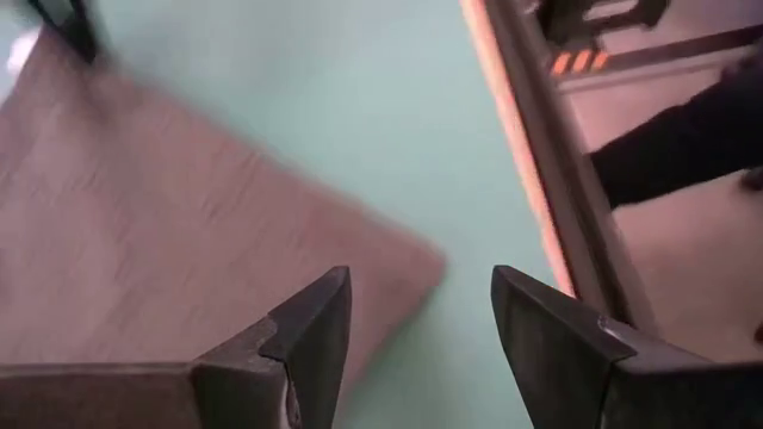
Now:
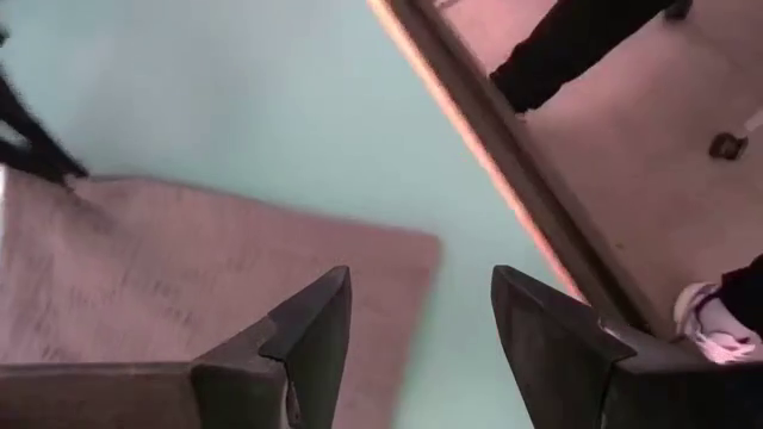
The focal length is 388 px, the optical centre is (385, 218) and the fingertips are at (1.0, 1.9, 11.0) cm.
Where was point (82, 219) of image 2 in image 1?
[83, 114]
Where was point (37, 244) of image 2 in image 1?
[31, 121]
